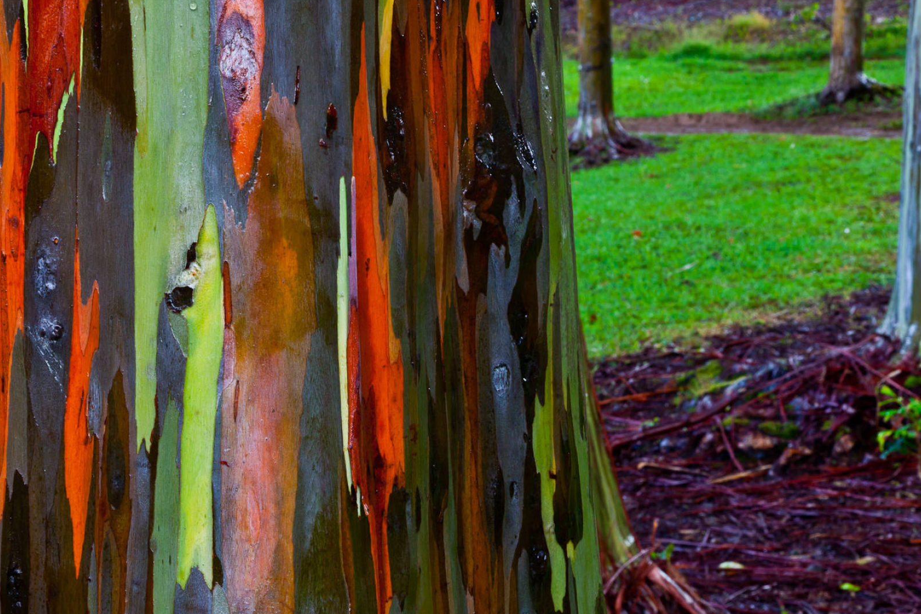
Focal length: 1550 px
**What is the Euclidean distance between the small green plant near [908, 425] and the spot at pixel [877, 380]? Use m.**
The distance is about 0.21 m.

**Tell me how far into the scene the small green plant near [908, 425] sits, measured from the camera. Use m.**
Its depth is about 3.99 m.

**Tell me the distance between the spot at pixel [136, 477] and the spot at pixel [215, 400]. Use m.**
approx 0.16 m

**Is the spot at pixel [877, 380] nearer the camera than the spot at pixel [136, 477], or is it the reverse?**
That would be the spot at pixel [136, 477].

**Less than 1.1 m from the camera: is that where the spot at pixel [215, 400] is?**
no

